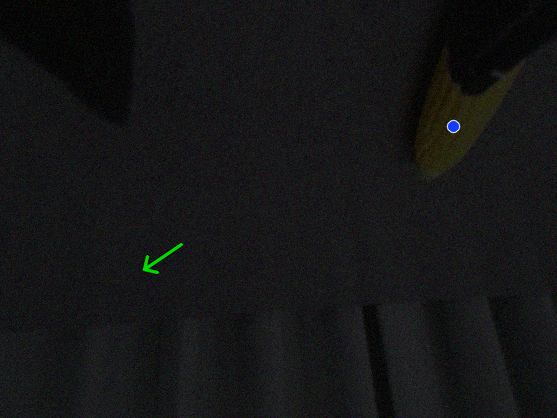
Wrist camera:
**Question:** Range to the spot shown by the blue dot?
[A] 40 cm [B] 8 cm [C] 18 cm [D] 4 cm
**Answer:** [A] 40 cm

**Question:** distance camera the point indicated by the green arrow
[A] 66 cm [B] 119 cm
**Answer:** [A] 66 cm

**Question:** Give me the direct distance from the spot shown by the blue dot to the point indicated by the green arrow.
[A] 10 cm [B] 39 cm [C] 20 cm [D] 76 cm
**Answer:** [B] 39 cm

